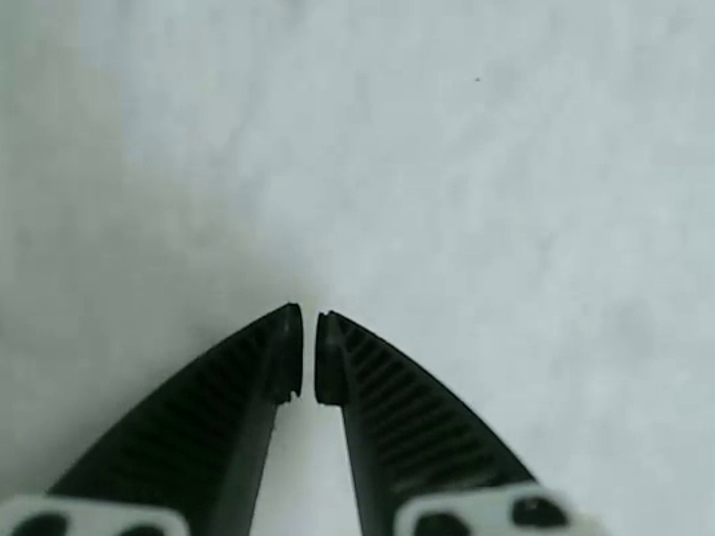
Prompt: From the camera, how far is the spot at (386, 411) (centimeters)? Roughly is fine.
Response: It's about 10cm away.

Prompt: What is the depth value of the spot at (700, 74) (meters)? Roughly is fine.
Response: That's 0.15m.

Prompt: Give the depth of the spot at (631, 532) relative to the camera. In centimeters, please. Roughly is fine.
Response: I'd estimate 14cm.

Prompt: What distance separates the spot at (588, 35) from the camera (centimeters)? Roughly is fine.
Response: Depth: 14cm.

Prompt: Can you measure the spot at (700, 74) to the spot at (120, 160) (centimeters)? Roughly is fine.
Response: They're about 14cm apart.

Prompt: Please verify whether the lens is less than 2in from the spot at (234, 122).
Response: no

